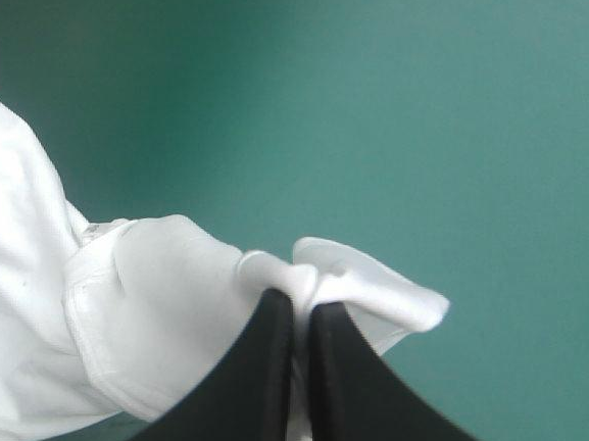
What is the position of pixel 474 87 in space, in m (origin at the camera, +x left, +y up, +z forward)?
(-0.164, 0.122, 0.457)

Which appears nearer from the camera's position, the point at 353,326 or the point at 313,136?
the point at 353,326

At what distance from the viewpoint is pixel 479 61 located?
0.465m

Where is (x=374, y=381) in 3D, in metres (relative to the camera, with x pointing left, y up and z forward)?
(-0.013, -0.025, 0.082)

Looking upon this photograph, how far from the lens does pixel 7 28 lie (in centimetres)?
43.8

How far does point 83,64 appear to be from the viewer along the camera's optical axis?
0.433m

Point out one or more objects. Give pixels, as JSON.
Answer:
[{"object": "T-shirt", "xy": [153, 317]}]

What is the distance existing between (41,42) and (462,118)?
37.7cm

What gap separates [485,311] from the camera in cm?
40.0

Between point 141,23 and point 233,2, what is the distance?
8.6 cm

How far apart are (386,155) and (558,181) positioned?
0.150 m

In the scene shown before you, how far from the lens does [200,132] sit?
42.4 centimetres

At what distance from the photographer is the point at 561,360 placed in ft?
1.295

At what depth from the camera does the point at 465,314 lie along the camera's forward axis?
39.9 centimetres

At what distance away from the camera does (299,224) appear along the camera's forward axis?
408 mm

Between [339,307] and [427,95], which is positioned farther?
[427,95]

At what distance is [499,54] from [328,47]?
162mm

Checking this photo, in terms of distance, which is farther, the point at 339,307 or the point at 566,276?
the point at 566,276
